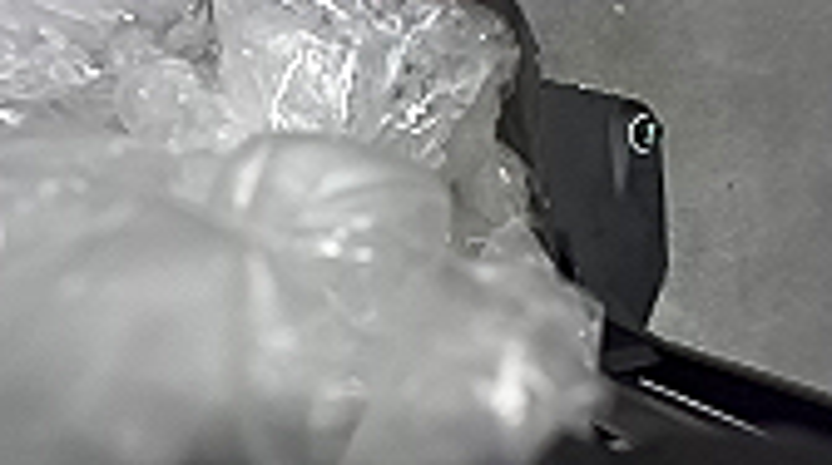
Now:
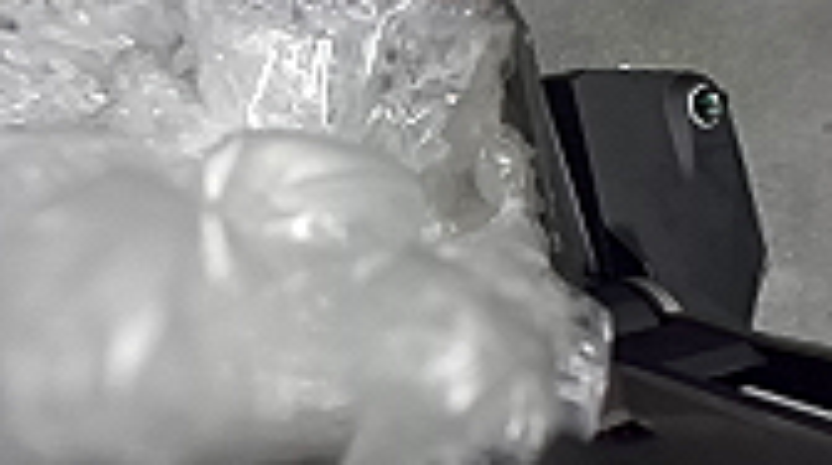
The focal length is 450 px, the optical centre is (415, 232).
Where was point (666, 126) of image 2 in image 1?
[608, 146]
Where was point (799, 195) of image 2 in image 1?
[698, 224]
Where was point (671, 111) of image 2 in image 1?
[614, 133]
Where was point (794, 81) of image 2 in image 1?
[713, 125]
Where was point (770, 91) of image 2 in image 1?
[692, 129]
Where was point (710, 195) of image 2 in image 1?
[633, 214]
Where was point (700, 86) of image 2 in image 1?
[641, 116]
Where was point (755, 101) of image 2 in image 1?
[679, 136]
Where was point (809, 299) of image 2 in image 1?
[689, 314]
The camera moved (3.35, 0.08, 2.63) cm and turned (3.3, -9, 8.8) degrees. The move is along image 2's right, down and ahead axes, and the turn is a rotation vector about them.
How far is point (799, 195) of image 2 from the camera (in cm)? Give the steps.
Same point in image 1: (698, 224)
Lens distortion: small
Without the rotation = (698, 224) rotated by (-3.3, 9, -8.8) degrees = (804, 196)
Parallax in x = 804 - 799 = 5 px, too small to triangulate
Estimated depth: about 101.8 cm
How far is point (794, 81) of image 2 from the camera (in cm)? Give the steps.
Same point in image 1: (713, 125)
Lens distortion: small
Without the rotation = (713, 125) rotated by (-3.3, 9, -8.8) degrees = (800, 86)
Parallax in x = 800 - 794 = 6 px, too small to triangulate
Estimated depth: about 101.6 cm
